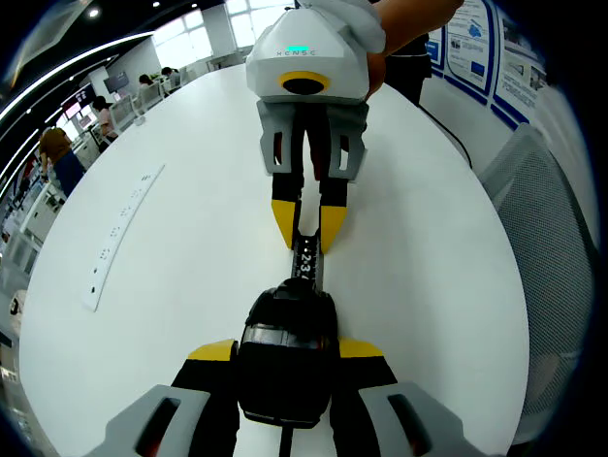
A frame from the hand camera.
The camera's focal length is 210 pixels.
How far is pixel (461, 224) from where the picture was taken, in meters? About 0.199 meters.
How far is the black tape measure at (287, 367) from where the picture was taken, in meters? About 0.066 meters.
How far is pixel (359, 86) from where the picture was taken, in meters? About 0.095 meters.
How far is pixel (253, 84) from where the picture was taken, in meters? About 0.101 meters.
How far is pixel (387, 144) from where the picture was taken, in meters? About 0.297 meters.
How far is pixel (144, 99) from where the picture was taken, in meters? About 1.900 meters.
